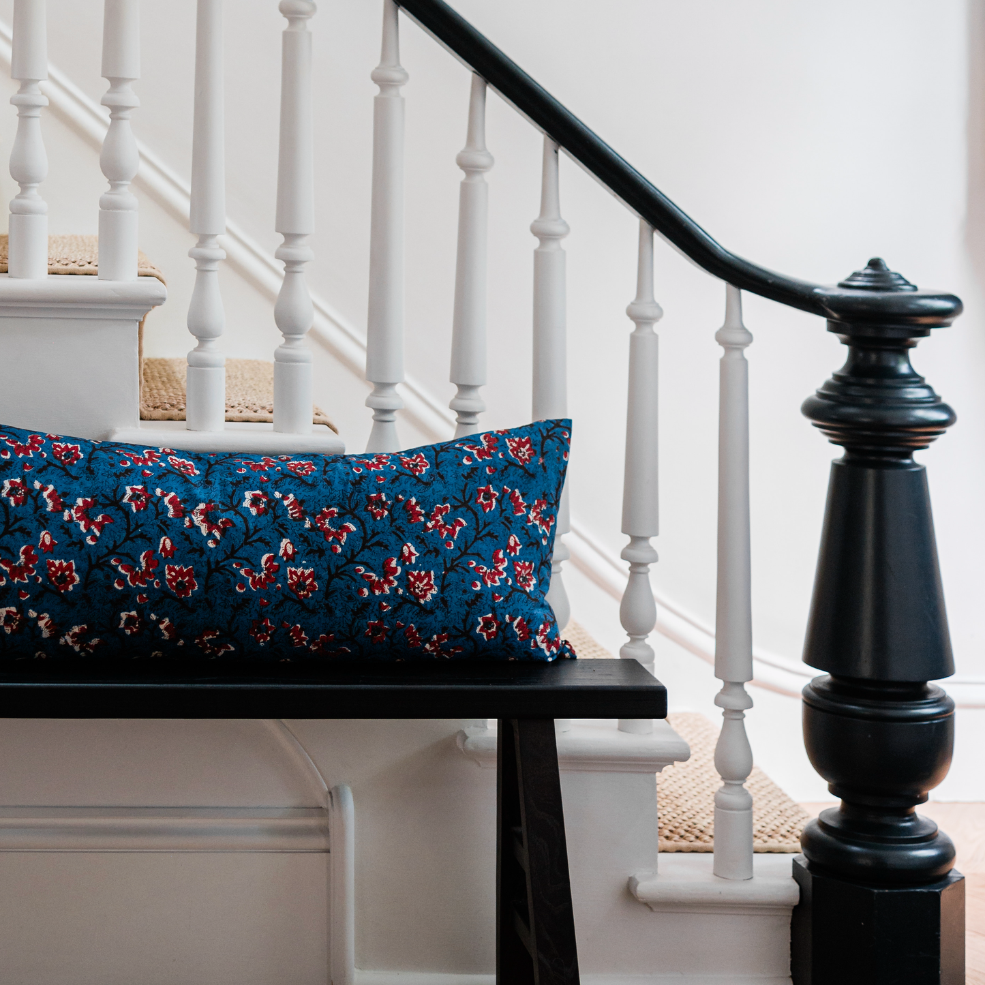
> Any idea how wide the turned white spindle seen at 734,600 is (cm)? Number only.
3.7
